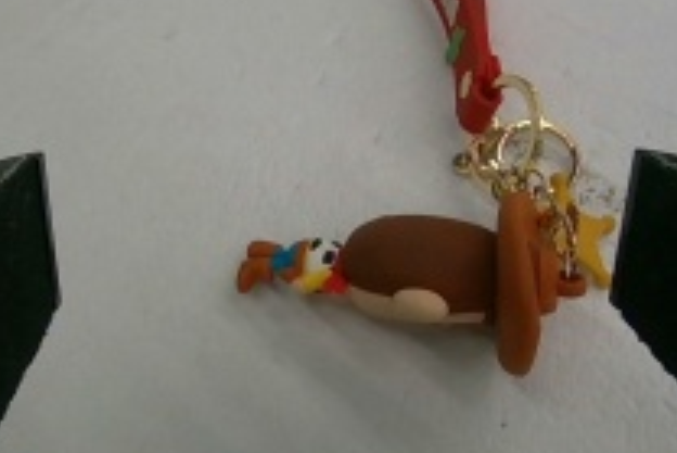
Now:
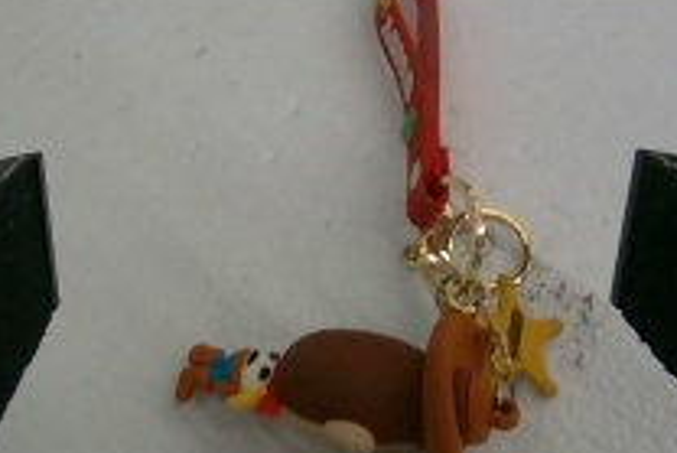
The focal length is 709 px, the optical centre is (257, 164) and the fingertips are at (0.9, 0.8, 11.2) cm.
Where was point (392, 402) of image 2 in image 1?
[463, 273]
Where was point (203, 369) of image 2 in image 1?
[263, 260]
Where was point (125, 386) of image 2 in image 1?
[181, 284]
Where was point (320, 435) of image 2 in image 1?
[391, 306]
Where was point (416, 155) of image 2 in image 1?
[466, 68]
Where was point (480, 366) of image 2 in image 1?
[544, 244]
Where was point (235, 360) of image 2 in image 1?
[297, 248]
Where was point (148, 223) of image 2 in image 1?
[197, 137]
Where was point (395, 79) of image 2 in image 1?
[437, 9]
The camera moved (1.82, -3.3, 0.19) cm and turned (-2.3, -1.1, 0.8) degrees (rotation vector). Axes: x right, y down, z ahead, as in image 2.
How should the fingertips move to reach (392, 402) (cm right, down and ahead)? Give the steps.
In image 1: (463, 273)
Lens distortion: small
Without the rotation = (463, 273) rotated by (2.3, 1.1, -0.8) degrees = (478, 242)
Shift in y = 242 − 402 = -160 px
Pixels from centre = 242 − 164 = 78 px
Depth = (focal length × move down − pixels from centre × move ahead) / shift = (709 × (-3.3) − 78 × 0.19) / (-160) = (-2339.7 − 14.82) / (-160) = -2354.52 / (-160) = 14.7 cm
Right of the camera = (x − centre x) × depth / focal length = (392 − 257) × 14.7 / 709 = 2.8 cm
Down from the camera = (y − centre y) × depth / focal length = (402 − 164) × 14.7 / 709 = 4.9 cm
Offset = (right, down, depth) − fingertips = (2.8, 4.9, 14.7) − (0.9, 0.8, 11.2) = (1.9, 4.1, 3.5) cm
Between the fingers? no
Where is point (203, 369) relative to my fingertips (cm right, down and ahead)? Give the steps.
In image 1: (263, 260)
Lens distortion: small
Without the rotation = (263, 260) rotated by (2.3, 1.1, -0.8) degrees = (278, 231)
Shift in y = 231 − 369 = -138 px
Pixels from centre = 231 − 164 = 67 px
Depth = (focal length × move down − pixels from centre × move ahead) / shift = (709 × (-3.3) − 67 × 0.19) / (-138) = (-2339.7 − 12.73) / (-138) = -2352.43 / (-138) = 17.0 cm
Right of the camera = (x − centre x) × depth / focal length = (203 − 257) × 17.0 / 709 = -1.3 cm
Down from the camera = (y − centre y) × depth / focal length = (369 − 164) × 17.0 / 709 = 4.9 cm
Offset = (right, down, depth) − fingertips = (-1.3, 4.9, 17.0) − (0.9, 0.8, 11.2) = (-2.2, 4.1, 5.8) cm
Between the fingers? no
